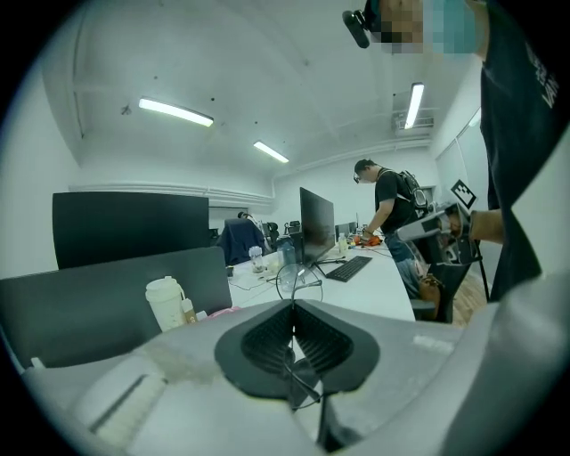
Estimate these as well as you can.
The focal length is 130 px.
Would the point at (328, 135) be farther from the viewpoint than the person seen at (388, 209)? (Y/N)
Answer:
Y
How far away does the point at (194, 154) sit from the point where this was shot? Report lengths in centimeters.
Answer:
about 247.2 centimeters
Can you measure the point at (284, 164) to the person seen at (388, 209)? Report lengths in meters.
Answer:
about 3.692 meters
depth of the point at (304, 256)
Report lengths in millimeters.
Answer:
about 593 millimeters
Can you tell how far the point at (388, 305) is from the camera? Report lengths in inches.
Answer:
about 14.3 inches
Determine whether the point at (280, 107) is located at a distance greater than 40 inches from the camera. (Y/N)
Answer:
Y
